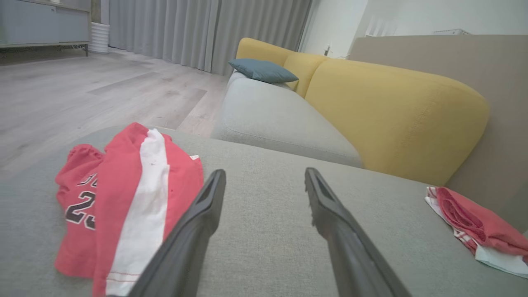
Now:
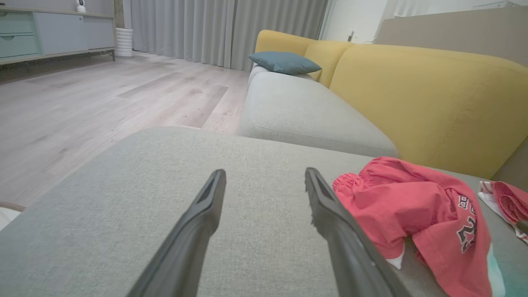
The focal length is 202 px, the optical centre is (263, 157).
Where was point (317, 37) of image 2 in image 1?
[296, 49]
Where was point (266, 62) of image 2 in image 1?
[245, 69]
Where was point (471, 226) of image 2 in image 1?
moved
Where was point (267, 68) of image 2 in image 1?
[246, 74]
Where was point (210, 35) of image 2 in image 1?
[191, 38]
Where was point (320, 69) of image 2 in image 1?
[297, 79]
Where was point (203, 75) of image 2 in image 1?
[181, 77]
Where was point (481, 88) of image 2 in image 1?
[432, 104]
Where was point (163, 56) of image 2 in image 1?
[141, 55]
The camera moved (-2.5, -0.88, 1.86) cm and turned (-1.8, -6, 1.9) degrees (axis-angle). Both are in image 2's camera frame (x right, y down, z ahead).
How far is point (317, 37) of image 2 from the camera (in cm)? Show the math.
Same point in image 1: (296, 49)
Lens distortion: small
Corrected for the turn = (296, 49) rotated by (1.8, 6, -1.9) degrees = (315, 37)
Parallax in x = 315 - 317 = -2 px, too small to triangulate
Estimated depth ≈ 331.9 cm
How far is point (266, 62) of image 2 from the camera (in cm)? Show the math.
Same point in image 1: (245, 69)
Lens distortion: small
Corrected for the turn = (245, 69) rotated by (1.8, 6, -1.9) degrees = (263, 62)
Parallax in x = 263 - 266 = -3 px, too small to triangulate
Estimated depth ≈ 162.6 cm
